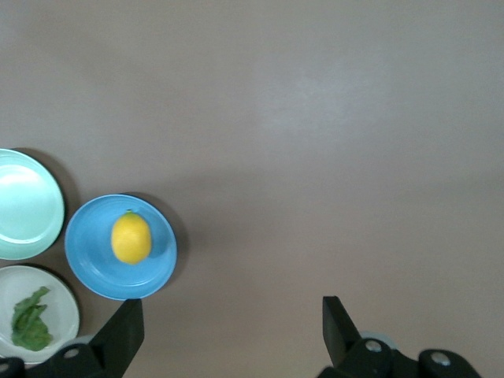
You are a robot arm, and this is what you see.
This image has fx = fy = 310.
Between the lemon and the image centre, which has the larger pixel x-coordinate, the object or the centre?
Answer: the centre
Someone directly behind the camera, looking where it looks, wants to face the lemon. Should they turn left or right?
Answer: left
